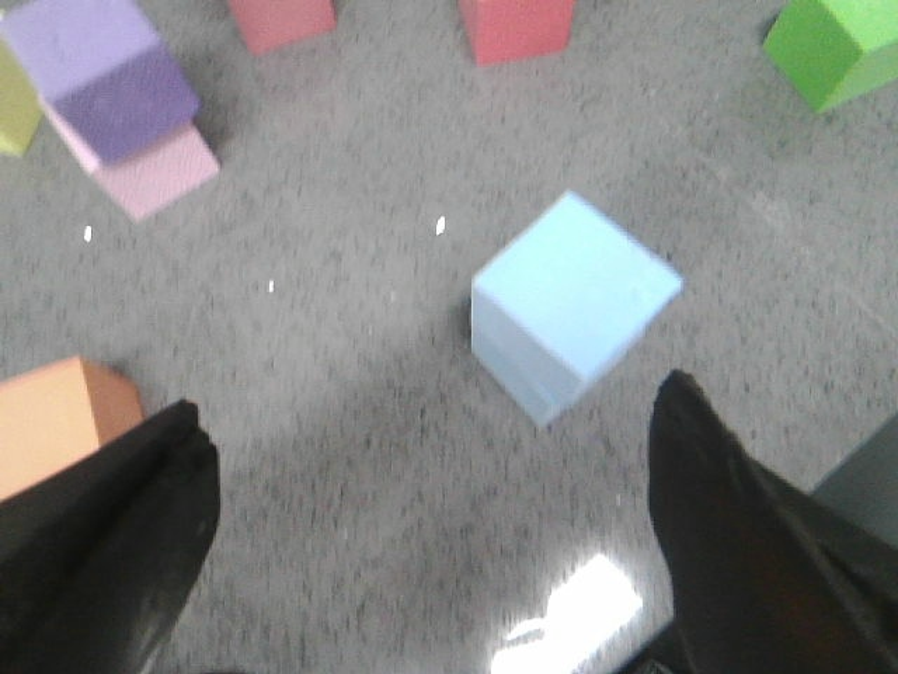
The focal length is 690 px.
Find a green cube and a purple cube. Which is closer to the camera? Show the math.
Green cube: pixel (834, 48), depth ≈ 40.0 cm
Purple cube: pixel (94, 56), depth ≈ 31.5 cm
Depths: 31.5 < 40.0
Closer to the camera: purple cube
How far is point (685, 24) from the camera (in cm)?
46.2
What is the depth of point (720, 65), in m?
0.450
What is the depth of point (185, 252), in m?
0.410
